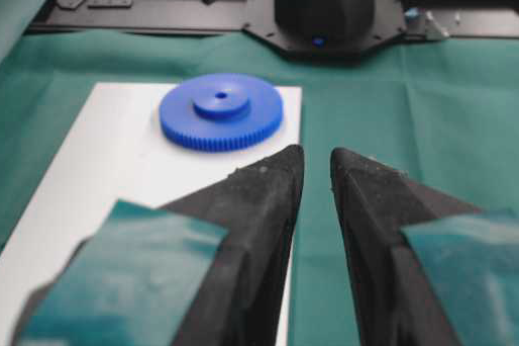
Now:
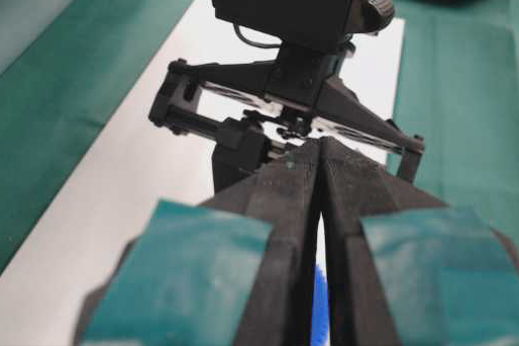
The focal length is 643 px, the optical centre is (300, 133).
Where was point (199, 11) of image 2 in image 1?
[98, 103]
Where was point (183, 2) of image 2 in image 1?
[79, 97]
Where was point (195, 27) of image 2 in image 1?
[94, 124]
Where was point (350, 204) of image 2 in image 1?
on the gripper
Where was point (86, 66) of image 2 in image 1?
out of view
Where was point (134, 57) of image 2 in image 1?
[32, 164]
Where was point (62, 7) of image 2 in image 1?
out of view
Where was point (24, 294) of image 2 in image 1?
out of view
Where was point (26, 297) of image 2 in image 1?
out of view
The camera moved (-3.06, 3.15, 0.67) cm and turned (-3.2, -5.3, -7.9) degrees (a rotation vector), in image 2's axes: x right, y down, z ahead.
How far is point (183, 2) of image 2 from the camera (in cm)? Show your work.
Same point in image 1: (79, 97)
Lens distortion: small
Corrected for the turn = (79, 97) rotated by (3.2, 5.3, 7.9) degrees = (152, 37)
Shift in y = 37 - 2 = 35 px
Pixels from centre = 37 - 133 = -96 px
Depth = (focal length · move down - pixels from centre · move ahead) / shift = (643 · 3.15 - (-96) · 0.67) / 35 = (2025.45 - (-64.32)) / 35 = 2089.77 / 35 = 59.7 cm
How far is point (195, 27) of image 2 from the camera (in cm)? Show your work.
Same point in image 1: (94, 124)
Lens distortion: small
Corrected for the turn = (94, 124) rotated by (3.2, 5.3, 7.9) degrees = (163, 65)
Shift in y = 65 - 27 = 38 px
Pixels from centre = 65 - 133 = -68 px
Depth = (focal length · move down - pixels from centre · move ahead) / shift = (643 · 3.15 - (-68) · 0.67) / 38 = (2025.45 - (-45.56)) / 38 = 2071.01 / 38 = 54.5 cm
